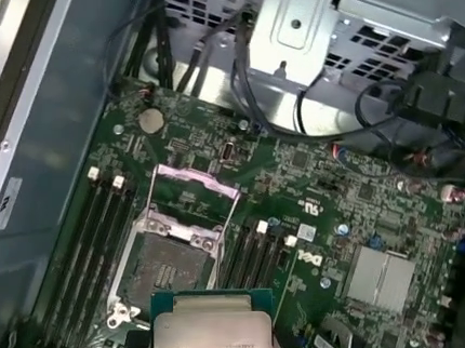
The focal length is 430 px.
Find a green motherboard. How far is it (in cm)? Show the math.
Position in the image: (349, 243)
Endpoints: (69, 213), (431, 333)
Apparent size = √((431 − 69)² + (333 − 213)²) = 381 px
Real size ≈ 30.0 cm
Depth = focal length × real size ÷ apparent size = 430 × 30.0 ÷ 381 = 33.9 cm
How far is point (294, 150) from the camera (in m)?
0.345
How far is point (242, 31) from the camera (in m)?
0.283
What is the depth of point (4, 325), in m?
0.299
